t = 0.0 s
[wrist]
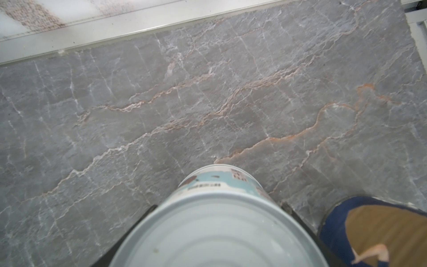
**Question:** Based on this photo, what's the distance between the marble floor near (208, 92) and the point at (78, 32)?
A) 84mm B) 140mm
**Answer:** B

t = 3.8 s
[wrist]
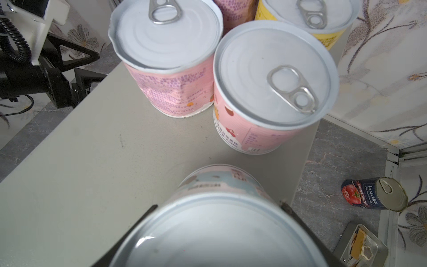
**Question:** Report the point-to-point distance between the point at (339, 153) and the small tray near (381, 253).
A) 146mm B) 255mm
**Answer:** B

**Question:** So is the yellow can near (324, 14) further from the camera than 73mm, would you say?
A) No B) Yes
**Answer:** B

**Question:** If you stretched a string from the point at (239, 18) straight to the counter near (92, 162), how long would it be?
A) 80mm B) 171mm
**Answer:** B

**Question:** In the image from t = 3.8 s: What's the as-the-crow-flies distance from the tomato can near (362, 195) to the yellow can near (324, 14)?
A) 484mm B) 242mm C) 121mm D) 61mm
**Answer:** A

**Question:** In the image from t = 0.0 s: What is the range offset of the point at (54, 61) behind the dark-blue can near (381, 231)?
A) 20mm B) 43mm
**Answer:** B

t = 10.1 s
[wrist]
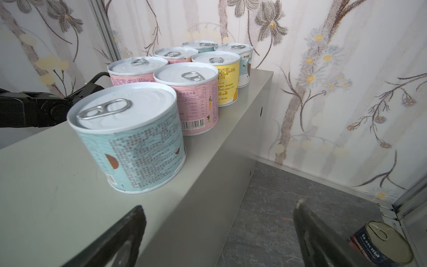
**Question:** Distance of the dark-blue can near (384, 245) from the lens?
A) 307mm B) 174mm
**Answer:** A

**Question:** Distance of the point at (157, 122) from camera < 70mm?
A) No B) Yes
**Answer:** A

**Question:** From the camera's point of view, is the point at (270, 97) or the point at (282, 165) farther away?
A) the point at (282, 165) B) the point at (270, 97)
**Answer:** A

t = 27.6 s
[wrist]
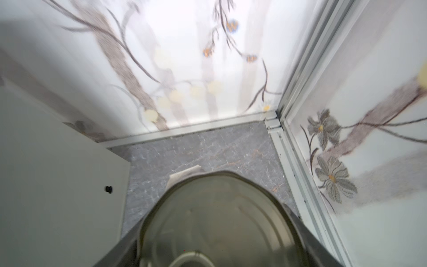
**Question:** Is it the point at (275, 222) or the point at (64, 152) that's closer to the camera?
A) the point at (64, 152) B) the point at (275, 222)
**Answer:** B

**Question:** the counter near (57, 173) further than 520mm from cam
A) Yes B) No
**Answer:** B

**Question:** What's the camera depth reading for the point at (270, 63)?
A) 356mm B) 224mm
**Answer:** A

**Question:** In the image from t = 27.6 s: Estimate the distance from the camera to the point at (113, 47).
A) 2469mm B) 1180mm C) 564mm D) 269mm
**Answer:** D

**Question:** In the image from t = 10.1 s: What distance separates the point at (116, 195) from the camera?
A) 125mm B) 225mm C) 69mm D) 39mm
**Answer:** A

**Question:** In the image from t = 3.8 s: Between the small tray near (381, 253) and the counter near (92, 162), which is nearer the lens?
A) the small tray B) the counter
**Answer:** B

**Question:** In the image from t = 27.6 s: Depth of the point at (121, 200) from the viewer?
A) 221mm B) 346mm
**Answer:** B

